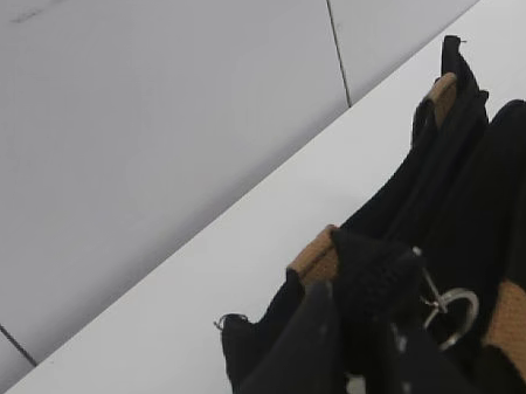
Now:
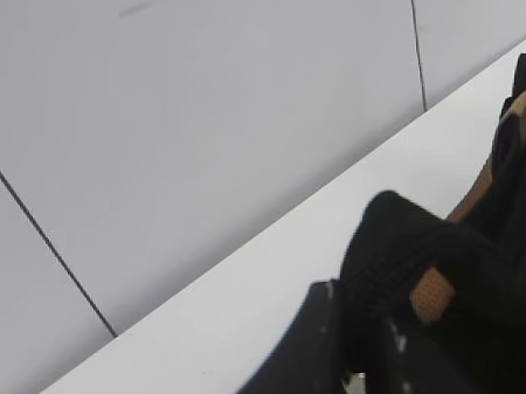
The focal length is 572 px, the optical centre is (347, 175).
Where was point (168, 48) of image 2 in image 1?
[68, 56]
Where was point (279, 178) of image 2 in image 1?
[203, 184]
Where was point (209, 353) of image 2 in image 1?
[136, 373]
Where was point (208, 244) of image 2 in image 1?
[131, 260]
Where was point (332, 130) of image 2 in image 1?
[255, 132]
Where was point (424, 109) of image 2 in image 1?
[349, 105]
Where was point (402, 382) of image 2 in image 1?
on the gripper
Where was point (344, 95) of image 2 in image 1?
[264, 95]
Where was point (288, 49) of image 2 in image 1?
[200, 51]
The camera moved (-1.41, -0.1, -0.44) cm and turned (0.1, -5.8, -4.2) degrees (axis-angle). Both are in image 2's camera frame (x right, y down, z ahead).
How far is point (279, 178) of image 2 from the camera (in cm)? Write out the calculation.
Match in image 1: (203, 184)
Lens distortion: small
Corrected for the turn = (203, 184) rotated by (-0.1, 5.8, 4.2) degrees = (263, 177)
Disparity in x = 263 − 279 = -16 px
Pixels from centre = 263 − 347 = -84 px
Depth = (focal length × move right − pixels from centre × move ahead) / disparity = (572 × (-1.41) − (-84) × (-0.44)) / (-16) = (-806.52 − 36.96) / (-16) = -843.48 / (-16) = 52.7 cm
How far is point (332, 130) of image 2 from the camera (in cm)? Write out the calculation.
Match in image 1: (255, 132)
Lens distortion: small
Corrected for the turn = (255, 132) rotated by (-0.1, 5.8, 4.2) degrees = (317, 129)
Disparity in x = 317 − 332 = -15 px
Pixels from centre = 317 − 347 = -30 px
Depth = (focal length × move right − pixels from centre × move ahead) / disparity = (572 × (-1.41) − (-30) × (-0.44)) / (-15) = (-806.52 − 13.2) / (-15) = -819.72 / (-15) = 54.6 cm
